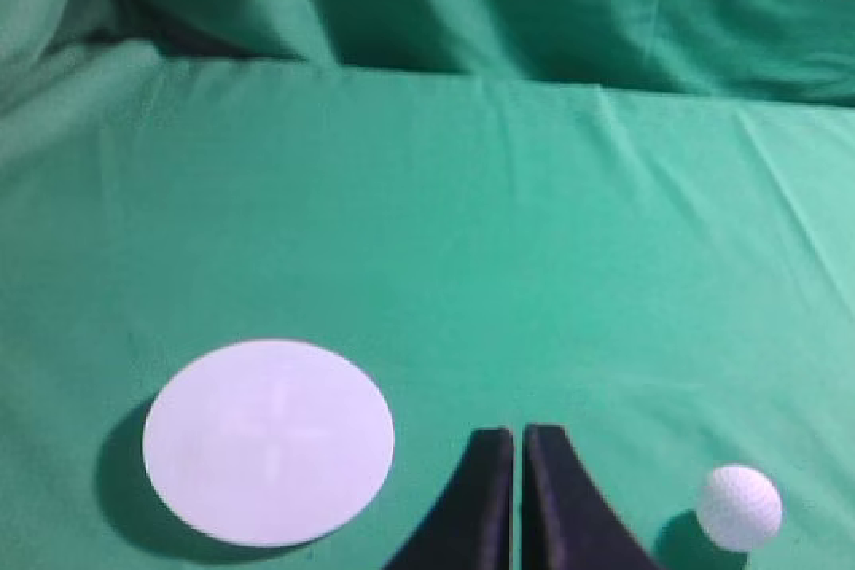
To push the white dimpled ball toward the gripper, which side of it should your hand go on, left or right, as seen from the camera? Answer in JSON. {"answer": "right"}
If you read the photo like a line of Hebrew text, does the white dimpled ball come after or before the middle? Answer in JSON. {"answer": "before"}
